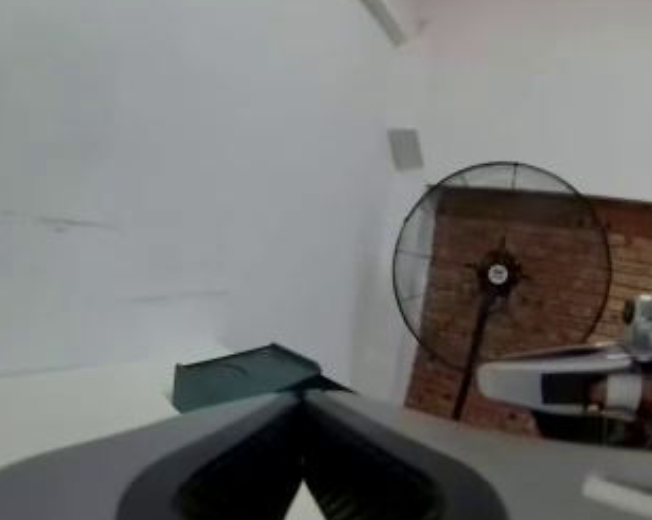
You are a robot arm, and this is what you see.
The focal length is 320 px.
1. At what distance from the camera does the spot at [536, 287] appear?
It's about 1.4 metres away.
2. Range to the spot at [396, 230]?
Depth: 1.6 metres.
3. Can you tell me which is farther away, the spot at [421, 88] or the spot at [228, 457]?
the spot at [421, 88]
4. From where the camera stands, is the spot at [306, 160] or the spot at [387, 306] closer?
The spot at [306, 160] is in front.
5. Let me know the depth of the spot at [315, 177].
I'd say 1.0 metres.
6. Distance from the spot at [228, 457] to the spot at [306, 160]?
Somewhere around 1.0 metres.
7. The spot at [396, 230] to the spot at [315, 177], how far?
Best guess: 0.7 metres.
